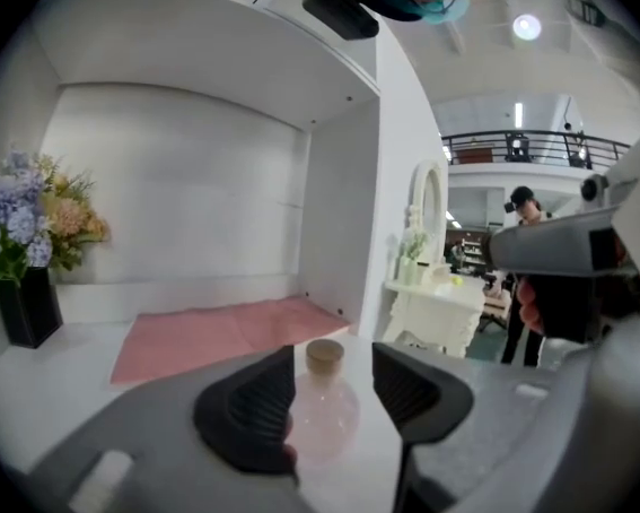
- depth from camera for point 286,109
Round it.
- 38cm
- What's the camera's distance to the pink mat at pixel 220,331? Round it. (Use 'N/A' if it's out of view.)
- 30cm
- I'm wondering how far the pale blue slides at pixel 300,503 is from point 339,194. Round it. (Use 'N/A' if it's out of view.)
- N/A
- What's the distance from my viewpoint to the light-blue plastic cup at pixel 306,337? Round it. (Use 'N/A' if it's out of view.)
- N/A
